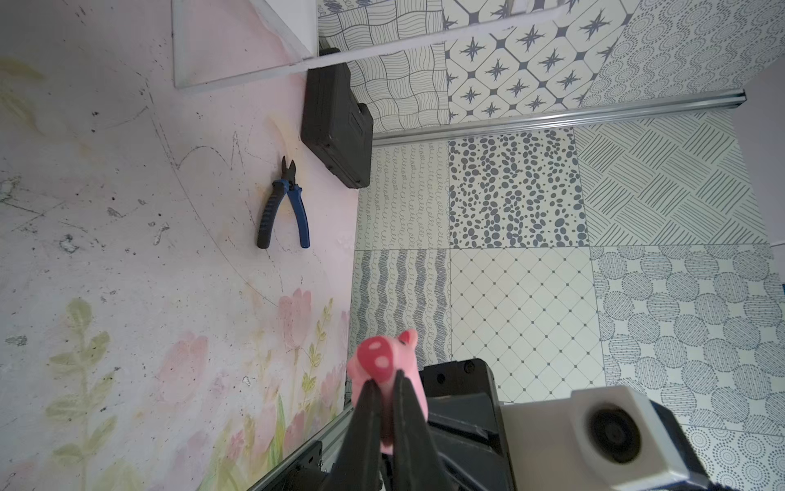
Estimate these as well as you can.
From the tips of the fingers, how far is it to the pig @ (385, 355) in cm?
1.4 centimeters
